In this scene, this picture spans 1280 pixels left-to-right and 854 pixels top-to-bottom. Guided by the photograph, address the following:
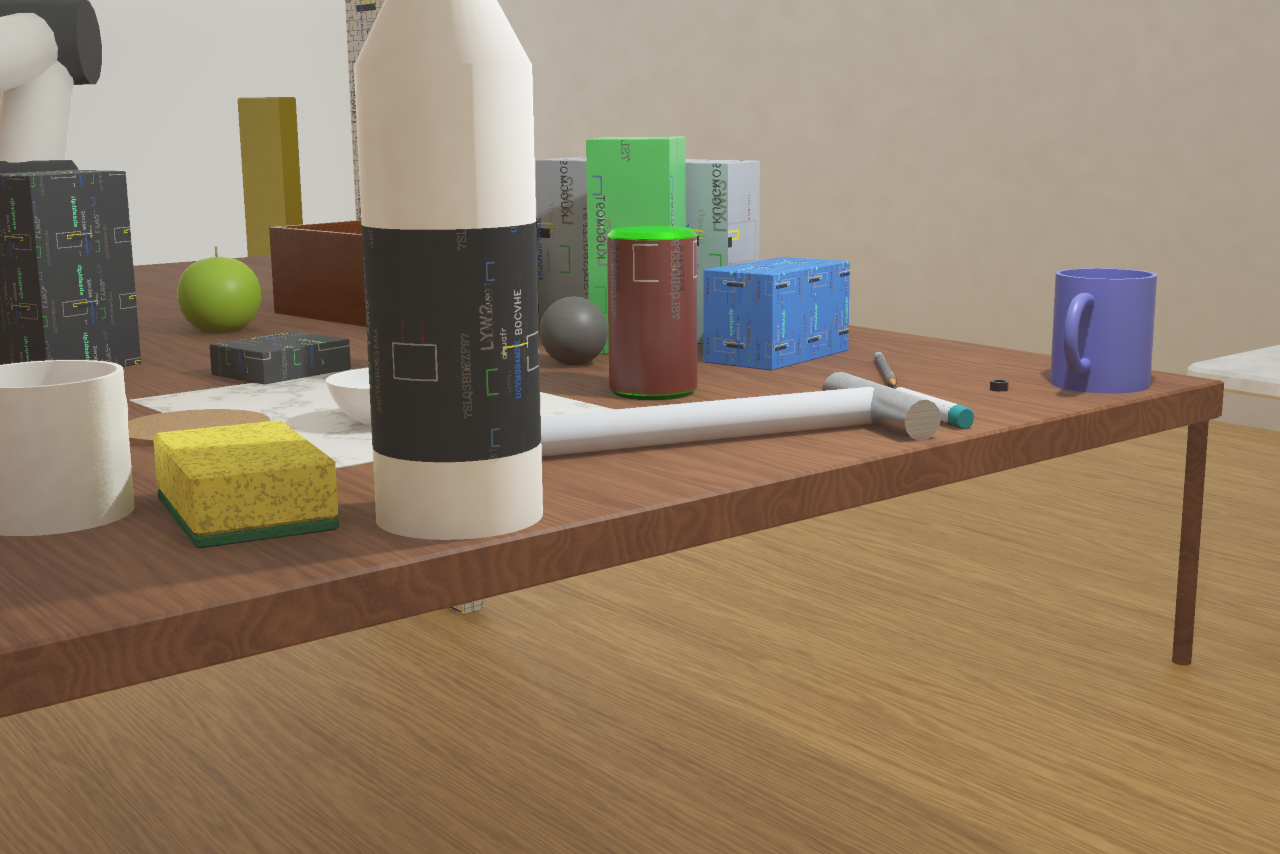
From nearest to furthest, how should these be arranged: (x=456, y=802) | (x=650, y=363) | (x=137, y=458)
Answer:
(x=137, y=458)
(x=650, y=363)
(x=456, y=802)

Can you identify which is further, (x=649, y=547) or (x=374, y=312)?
(x=649, y=547)

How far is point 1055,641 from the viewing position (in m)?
2.396

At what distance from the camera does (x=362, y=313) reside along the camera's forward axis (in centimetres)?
147.4

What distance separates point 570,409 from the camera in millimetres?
1068

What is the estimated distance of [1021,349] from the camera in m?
4.461

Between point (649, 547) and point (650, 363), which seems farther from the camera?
point (650, 363)

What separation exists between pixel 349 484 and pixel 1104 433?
1.761 ft

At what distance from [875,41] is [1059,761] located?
10.575ft

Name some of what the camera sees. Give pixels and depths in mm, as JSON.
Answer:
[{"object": "box", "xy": [280, 357], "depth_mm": 1181}, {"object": "can", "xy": [652, 312], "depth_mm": 1083}]

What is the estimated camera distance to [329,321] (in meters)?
1.513

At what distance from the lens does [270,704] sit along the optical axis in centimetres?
217.6

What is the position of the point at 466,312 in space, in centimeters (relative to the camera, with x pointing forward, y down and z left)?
(73.2, -5.6, 8.4)

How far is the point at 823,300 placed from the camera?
1.265 metres

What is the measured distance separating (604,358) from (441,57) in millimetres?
589

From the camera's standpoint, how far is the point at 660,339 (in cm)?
108.7

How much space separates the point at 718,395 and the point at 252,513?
1.469ft

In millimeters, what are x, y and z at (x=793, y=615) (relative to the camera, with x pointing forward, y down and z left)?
(2529, 317, -258)
